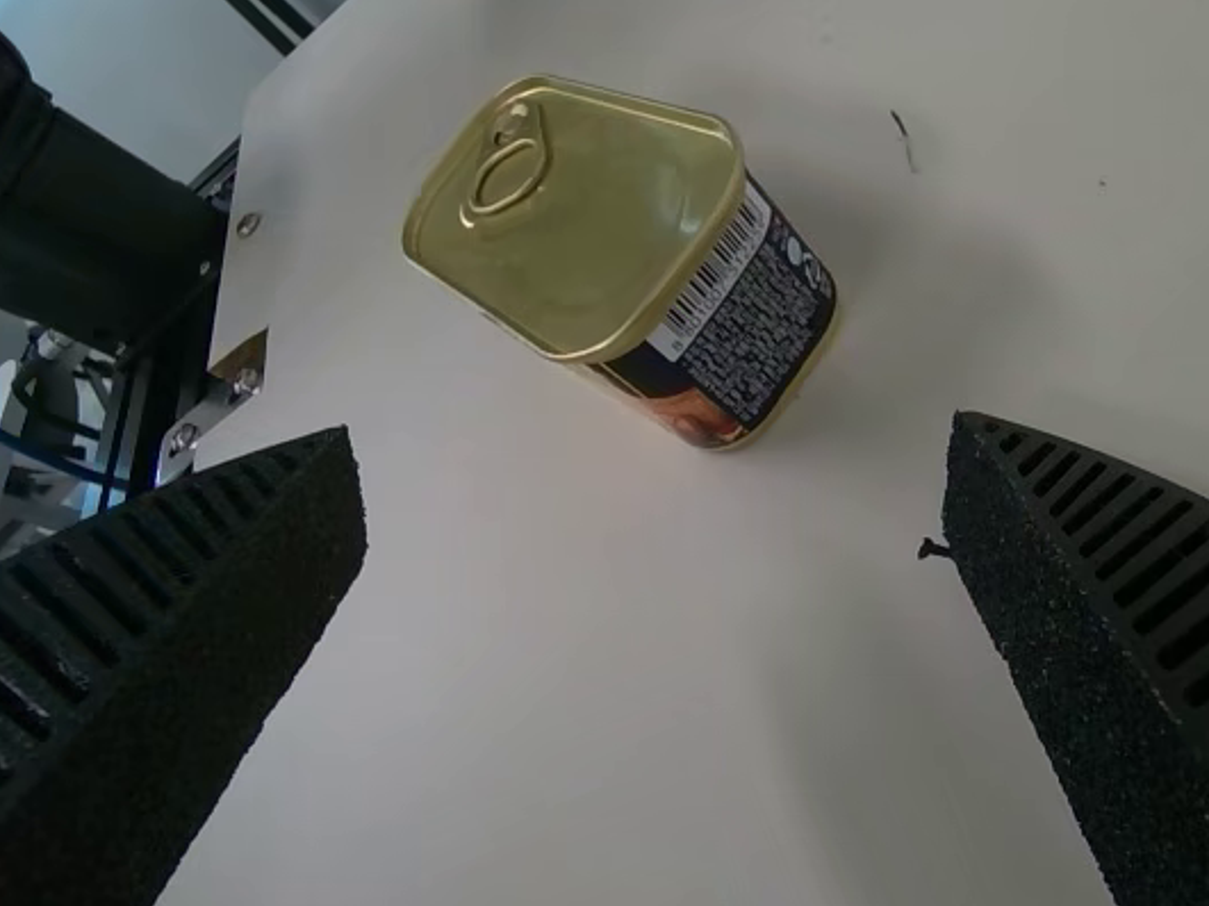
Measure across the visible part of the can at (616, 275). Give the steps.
Real span ≈ 5.6 cm
Edges: (557, 361), (723, 121)
Apparent span = sqrt((723 - 557)^2 + (361 - 121)^2) = 292 px
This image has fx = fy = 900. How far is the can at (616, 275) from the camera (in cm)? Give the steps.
Distance = focal length * real span / apparent span = 900 * 5.6 / 292 = 17.3 cm
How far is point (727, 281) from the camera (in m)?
0.172
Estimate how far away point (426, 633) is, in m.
0.233
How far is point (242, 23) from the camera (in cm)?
248.3
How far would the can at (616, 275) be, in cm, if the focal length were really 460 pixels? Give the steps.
Distance = focal length * real span / apparent span = 460 * 5.6 / 292 = 8.8 cm
